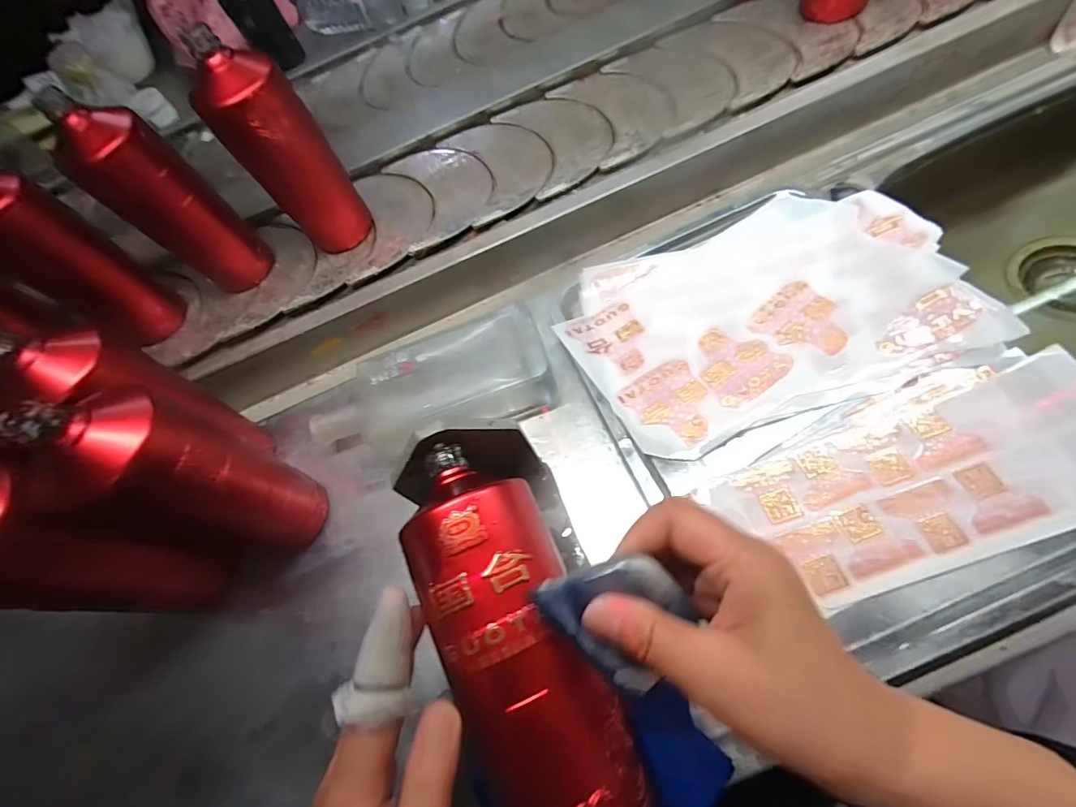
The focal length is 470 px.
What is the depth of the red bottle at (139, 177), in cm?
51.3
